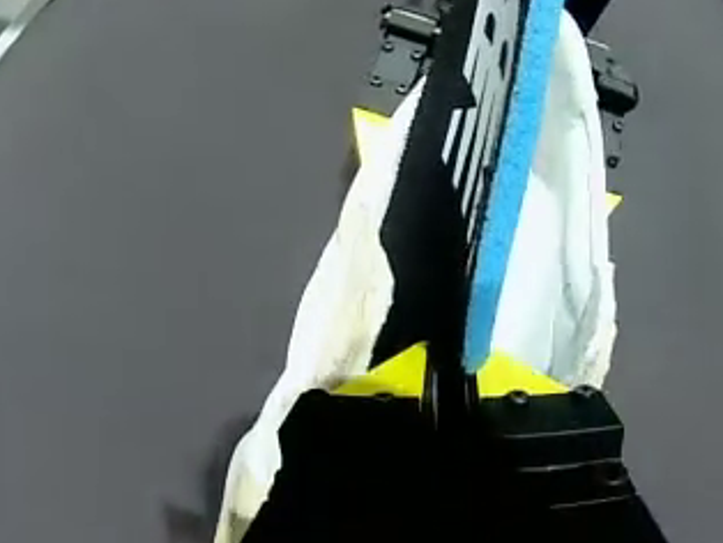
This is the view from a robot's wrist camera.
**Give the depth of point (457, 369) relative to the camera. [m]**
I'd say 0.102 m.

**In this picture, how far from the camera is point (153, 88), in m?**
It's roughly 0.268 m from the lens.

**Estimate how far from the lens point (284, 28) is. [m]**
0.287 m, roughly.

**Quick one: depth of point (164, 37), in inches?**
11.2 in, roughly.

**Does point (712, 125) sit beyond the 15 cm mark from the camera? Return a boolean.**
true

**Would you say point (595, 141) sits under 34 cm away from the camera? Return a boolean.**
true

